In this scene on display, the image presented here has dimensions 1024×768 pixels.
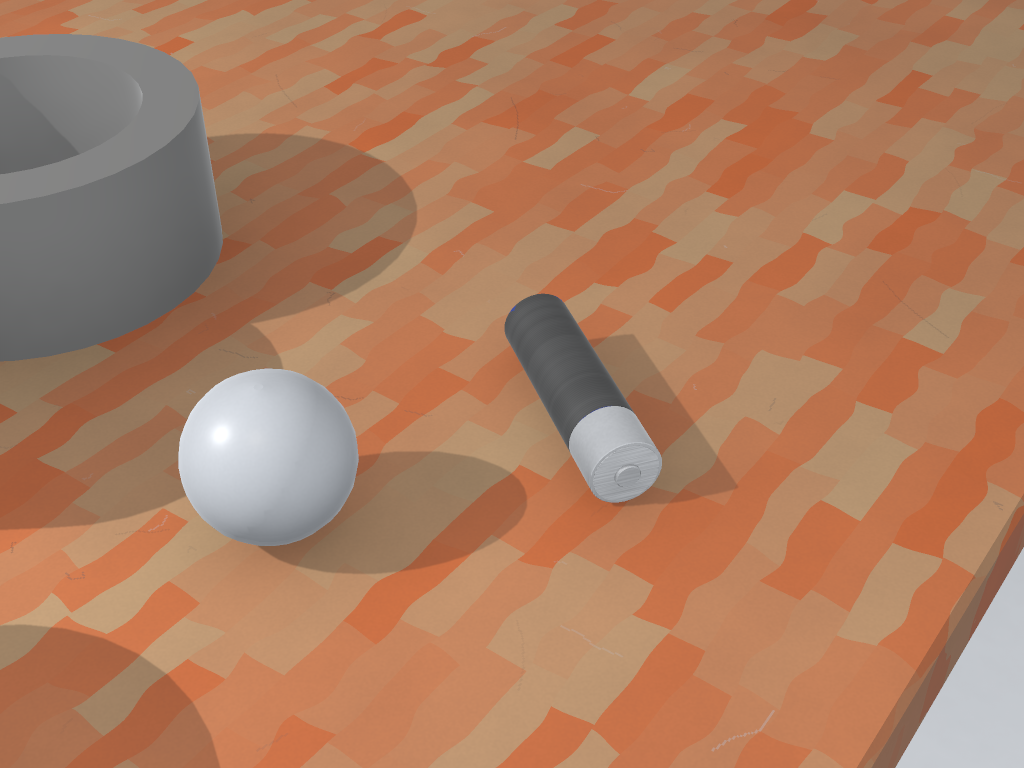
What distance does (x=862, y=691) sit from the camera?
0.267 m

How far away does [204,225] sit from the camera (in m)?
0.382

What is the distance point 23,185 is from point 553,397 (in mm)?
147

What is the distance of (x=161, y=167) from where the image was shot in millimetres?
354

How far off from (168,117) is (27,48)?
0.234 feet

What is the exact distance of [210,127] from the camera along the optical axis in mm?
466

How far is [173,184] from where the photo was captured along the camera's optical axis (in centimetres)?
36.0

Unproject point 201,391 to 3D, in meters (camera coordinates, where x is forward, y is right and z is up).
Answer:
(0.346, -0.082, -0.002)

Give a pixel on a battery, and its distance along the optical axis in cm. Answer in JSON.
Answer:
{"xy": [582, 400], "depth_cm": 31.4}

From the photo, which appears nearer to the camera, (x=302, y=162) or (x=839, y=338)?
(x=839, y=338)

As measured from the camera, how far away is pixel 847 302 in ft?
1.237

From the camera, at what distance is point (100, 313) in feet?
1.175

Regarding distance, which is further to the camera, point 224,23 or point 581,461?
point 224,23

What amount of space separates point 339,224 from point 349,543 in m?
0.143

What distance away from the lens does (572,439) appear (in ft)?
1.022

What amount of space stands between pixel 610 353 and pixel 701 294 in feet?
0.132

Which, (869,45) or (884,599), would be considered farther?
(869,45)

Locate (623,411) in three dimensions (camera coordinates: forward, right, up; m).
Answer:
(0.311, 0.026, -0.007)
